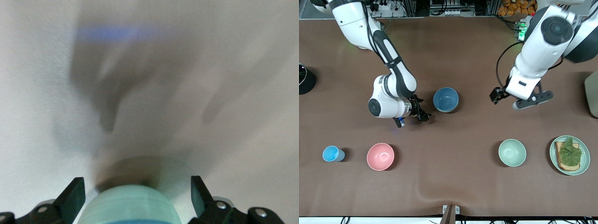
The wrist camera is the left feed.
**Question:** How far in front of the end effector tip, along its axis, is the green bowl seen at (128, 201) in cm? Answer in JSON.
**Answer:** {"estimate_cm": 2.3}

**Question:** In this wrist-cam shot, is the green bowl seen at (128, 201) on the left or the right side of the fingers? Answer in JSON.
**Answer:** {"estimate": "left"}

